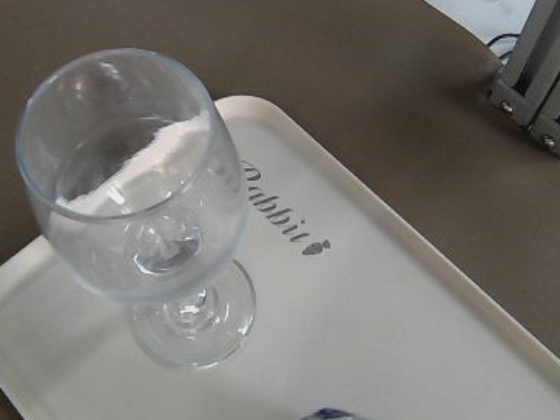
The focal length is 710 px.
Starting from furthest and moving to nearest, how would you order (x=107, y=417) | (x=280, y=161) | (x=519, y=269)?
1. (x=280, y=161)
2. (x=519, y=269)
3. (x=107, y=417)

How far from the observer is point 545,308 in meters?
0.401

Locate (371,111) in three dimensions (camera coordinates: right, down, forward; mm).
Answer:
(58, -63, 455)

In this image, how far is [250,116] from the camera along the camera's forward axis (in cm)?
45.2

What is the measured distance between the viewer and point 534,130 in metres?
0.436

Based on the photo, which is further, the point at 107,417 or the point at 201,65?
the point at 201,65

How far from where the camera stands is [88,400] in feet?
1.258

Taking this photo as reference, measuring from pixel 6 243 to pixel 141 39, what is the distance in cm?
16.2

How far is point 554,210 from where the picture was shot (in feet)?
1.392

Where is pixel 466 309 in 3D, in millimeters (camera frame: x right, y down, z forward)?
(104, 55, 399)

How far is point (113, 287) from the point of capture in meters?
0.252

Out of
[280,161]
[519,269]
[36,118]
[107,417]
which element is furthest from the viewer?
[280,161]

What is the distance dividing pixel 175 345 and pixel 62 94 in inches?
7.66

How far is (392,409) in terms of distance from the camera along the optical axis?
1.244ft

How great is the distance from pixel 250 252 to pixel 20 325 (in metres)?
0.133

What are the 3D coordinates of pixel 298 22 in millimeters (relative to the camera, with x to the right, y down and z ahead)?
(13, -129, 485)

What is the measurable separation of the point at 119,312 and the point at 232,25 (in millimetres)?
210

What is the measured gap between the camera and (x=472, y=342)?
15.44 inches

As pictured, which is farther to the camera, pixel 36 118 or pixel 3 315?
pixel 3 315

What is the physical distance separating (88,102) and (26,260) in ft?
0.652

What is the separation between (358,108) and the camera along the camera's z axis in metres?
0.456

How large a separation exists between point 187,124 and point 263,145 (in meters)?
0.205

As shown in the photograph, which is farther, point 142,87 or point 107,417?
point 107,417
